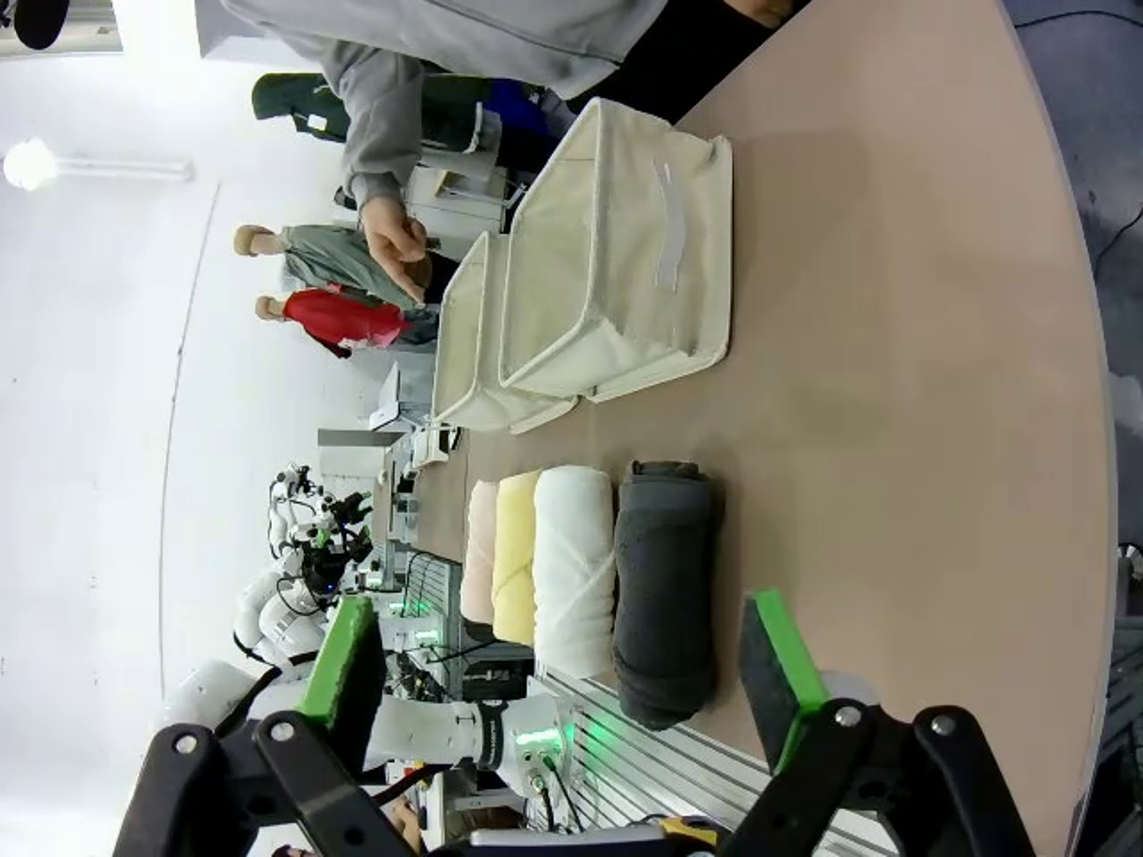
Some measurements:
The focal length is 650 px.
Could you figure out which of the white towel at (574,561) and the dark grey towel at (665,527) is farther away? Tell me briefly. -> Probably the white towel.
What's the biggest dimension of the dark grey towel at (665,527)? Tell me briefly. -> Around 21.0 cm long.
